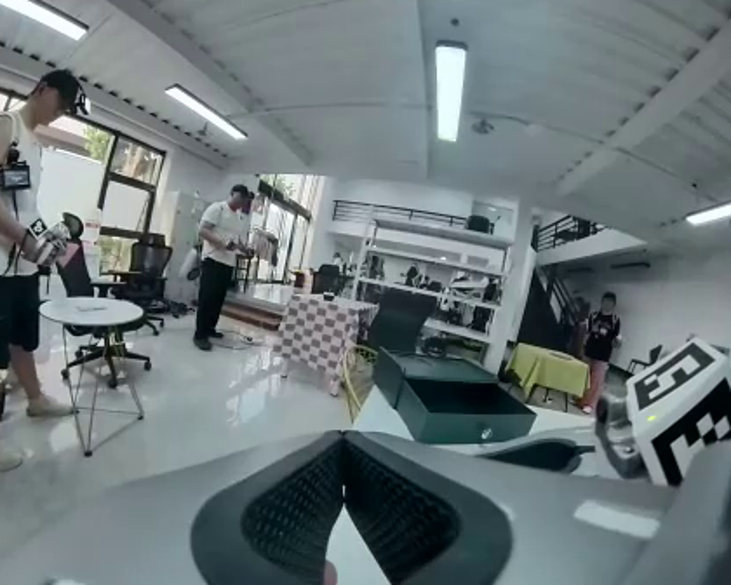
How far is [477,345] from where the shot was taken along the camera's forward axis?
3.890 meters

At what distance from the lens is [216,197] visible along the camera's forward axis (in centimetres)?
470.4

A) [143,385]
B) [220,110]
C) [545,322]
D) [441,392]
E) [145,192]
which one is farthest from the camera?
[545,322]

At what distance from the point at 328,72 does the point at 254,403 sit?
9.924ft

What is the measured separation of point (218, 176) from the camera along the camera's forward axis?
4.604m

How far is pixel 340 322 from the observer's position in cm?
209.4

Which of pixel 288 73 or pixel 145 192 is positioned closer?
pixel 288 73

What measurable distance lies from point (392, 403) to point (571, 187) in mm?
3948

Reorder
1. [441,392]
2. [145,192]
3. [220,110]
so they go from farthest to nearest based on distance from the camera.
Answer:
[145,192] > [220,110] > [441,392]

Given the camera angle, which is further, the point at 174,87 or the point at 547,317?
the point at 547,317

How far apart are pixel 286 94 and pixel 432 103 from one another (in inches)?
63.82

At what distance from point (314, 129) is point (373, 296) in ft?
8.740

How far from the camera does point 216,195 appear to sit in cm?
469.5

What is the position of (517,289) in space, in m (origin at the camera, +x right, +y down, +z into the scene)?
(2.156, -0.054, 3.483)

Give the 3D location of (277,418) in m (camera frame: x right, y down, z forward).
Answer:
(-0.605, 0.880, 1.648)

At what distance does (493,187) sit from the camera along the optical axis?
3.635 metres

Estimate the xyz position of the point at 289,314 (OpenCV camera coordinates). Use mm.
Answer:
(-661, 188, 2227)

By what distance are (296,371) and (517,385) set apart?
3003 mm

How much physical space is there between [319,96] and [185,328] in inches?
126.74

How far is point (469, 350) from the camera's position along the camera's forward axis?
151.12 inches

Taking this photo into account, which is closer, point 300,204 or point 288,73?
point 288,73

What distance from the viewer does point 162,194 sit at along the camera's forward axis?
3636 mm

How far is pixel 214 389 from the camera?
5.861 ft
